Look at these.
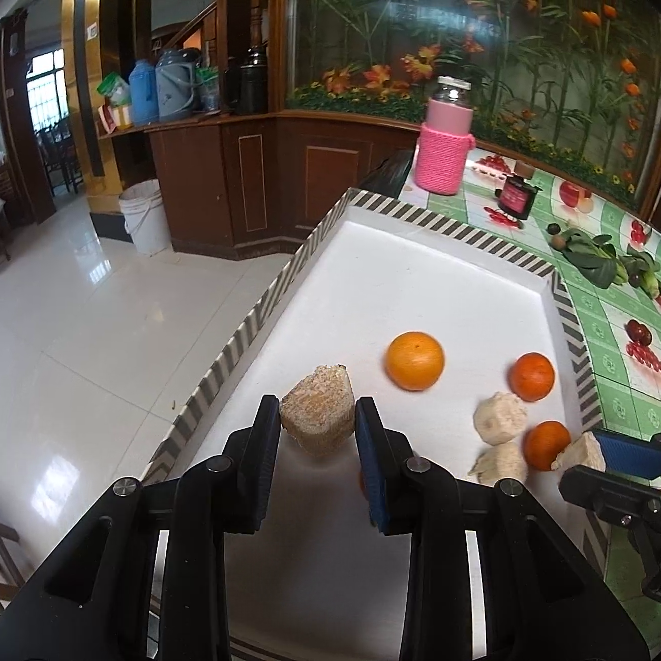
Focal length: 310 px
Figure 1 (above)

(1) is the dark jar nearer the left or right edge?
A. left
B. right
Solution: B.
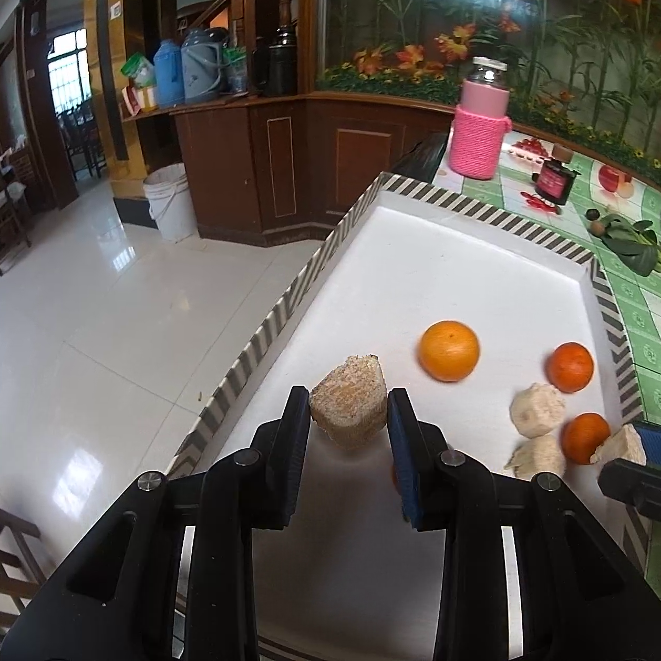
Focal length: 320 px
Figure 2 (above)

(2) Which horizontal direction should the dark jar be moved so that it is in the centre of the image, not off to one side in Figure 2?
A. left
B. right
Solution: A.
